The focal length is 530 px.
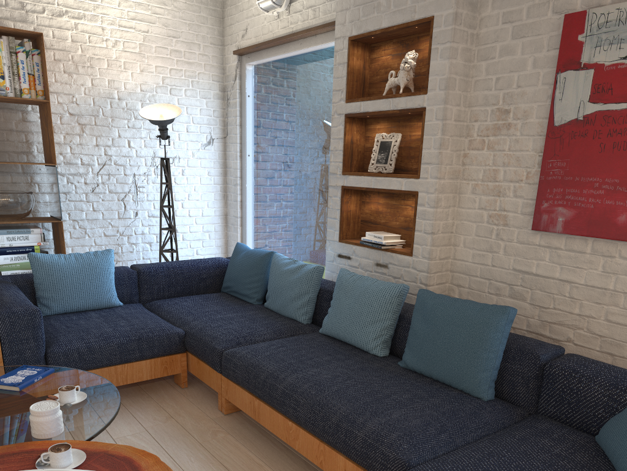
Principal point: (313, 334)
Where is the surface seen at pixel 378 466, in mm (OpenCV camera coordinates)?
(245, 492, 2004)

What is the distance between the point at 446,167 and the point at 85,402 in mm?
2173

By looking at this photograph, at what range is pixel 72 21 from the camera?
4052 millimetres

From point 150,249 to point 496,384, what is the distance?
3507 millimetres

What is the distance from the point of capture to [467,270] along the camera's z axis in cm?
305

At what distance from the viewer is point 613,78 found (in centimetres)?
227

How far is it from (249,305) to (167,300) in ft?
2.02

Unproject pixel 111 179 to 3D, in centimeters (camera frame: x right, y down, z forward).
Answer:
(-171, -131, 451)

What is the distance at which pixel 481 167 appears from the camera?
2878 millimetres

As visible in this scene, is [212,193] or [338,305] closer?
[338,305]

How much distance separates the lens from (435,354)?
251 centimetres

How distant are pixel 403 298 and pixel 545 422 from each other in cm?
98

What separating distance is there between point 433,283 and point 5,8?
3.58m

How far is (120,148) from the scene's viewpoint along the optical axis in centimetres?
449

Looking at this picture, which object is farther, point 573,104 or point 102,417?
point 573,104

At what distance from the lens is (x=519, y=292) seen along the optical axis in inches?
111

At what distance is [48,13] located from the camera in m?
3.95

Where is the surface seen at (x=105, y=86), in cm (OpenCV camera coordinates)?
(-168, -200, 430)

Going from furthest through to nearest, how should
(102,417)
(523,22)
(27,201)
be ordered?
(27,201), (523,22), (102,417)

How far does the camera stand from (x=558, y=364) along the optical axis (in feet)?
7.33

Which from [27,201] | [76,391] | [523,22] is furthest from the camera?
[27,201]

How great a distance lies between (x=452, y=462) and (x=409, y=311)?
1.21 metres
